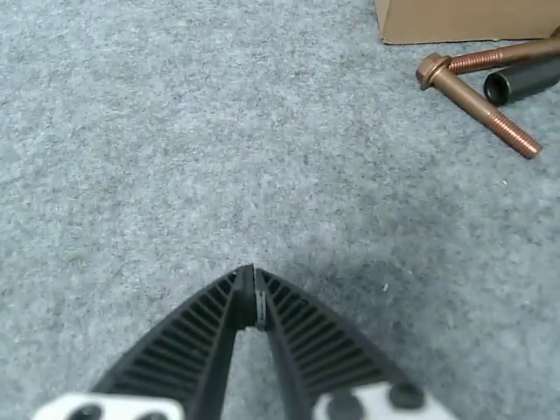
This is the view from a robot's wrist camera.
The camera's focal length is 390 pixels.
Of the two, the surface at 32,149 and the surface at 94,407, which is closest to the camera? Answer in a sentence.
That's the surface at 94,407.
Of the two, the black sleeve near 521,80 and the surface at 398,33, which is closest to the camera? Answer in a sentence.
That's the black sleeve near 521,80.
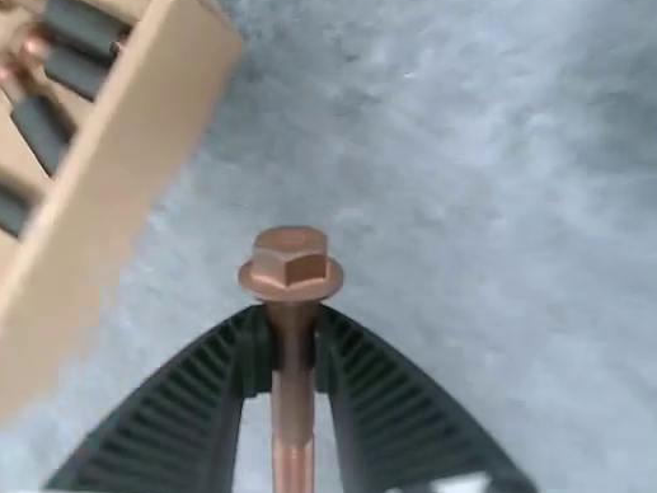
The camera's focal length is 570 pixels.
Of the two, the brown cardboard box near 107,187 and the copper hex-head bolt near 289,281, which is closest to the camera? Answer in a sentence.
That's the copper hex-head bolt.
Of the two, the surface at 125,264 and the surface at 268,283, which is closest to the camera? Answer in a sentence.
That's the surface at 268,283.
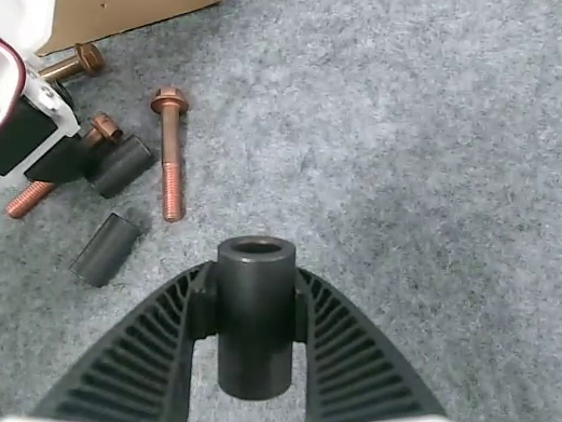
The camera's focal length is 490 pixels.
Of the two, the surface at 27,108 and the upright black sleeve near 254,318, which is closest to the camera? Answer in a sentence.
That's the upright black sleeve near 254,318.
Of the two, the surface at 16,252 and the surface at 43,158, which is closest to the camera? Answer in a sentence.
That's the surface at 43,158.
